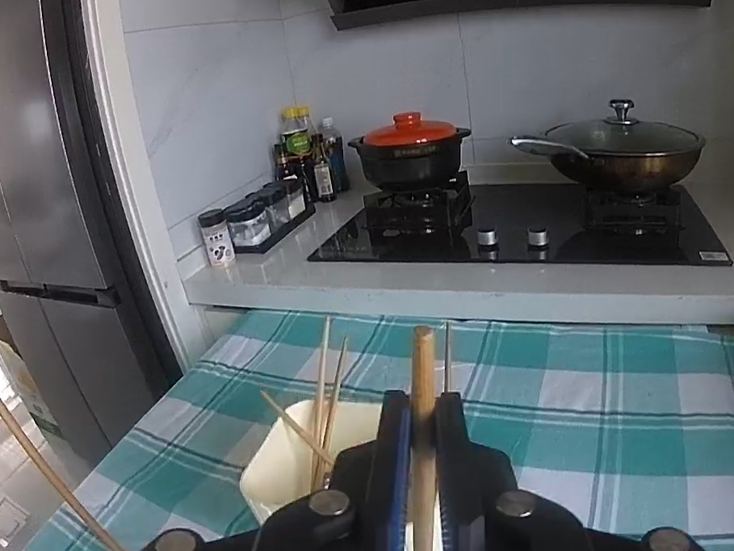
Which way should the camera turn, left or right, for the wok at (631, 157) to still be visible after whatever is at the centre of the current view has left the frame?
=> Right
Where would you grab the fridge at (71, 302), its left or right side, to pull it in toward the middle of the image?
=> Right
